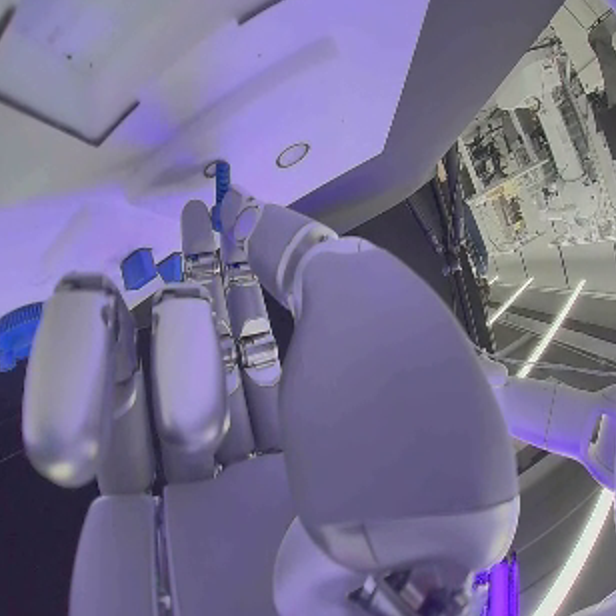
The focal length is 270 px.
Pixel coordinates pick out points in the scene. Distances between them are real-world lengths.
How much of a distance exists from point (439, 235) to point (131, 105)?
29.57 inches

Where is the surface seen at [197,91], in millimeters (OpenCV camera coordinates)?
(-39, -60, 77)

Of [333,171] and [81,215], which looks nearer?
[81,215]

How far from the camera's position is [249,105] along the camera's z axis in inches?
3.88

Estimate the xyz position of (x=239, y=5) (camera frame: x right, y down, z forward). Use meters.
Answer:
(-0.015, -0.054, 0.043)

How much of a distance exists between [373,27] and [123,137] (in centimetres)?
10.6

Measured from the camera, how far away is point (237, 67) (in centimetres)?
7.7

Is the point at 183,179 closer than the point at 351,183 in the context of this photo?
Yes

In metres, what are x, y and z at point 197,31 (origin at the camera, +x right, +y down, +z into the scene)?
(-0.025, -0.050, 0.045)

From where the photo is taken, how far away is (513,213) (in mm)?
2831

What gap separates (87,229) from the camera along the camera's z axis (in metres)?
0.11

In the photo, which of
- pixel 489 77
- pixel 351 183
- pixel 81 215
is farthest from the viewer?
pixel 351 183

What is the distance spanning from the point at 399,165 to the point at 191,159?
28.2 centimetres

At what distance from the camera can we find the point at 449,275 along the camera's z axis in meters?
0.67

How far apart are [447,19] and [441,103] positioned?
11.0 cm

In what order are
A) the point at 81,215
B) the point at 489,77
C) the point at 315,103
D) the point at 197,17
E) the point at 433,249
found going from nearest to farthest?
the point at 197,17 < the point at 81,215 < the point at 315,103 < the point at 489,77 < the point at 433,249

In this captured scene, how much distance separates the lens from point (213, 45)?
6.4cm

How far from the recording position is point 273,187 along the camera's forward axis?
0.19 m

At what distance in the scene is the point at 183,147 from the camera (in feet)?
0.33

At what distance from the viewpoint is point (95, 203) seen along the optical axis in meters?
0.10

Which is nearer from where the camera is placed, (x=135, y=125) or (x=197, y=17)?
(x=197, y=17)

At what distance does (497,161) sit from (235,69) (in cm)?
365.6

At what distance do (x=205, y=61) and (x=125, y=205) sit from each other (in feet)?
0.24
